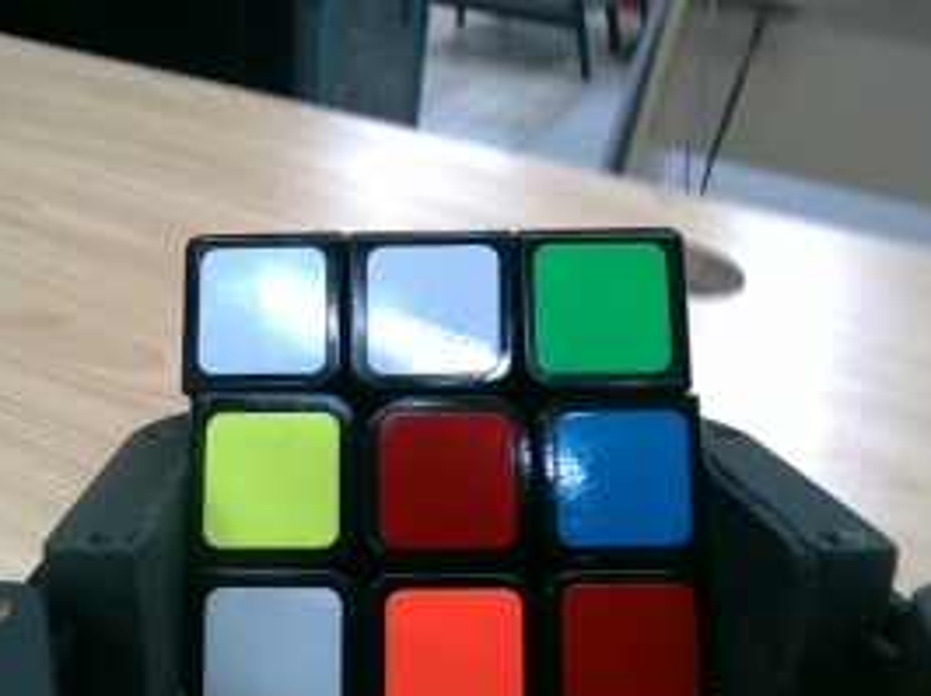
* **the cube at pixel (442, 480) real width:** 1.5 centimeters
